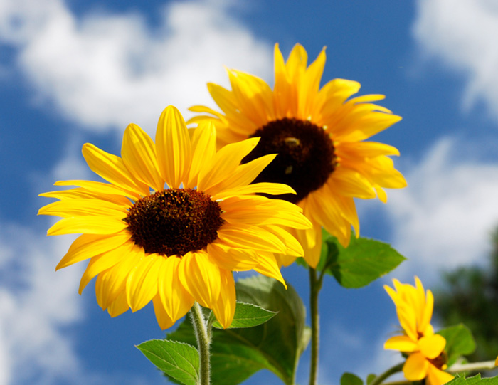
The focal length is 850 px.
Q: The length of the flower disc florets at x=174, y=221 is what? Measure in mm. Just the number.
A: 51
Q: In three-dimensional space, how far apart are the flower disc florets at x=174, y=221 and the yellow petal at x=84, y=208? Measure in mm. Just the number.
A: 50
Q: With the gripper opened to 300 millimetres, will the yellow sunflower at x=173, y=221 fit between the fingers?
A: yes
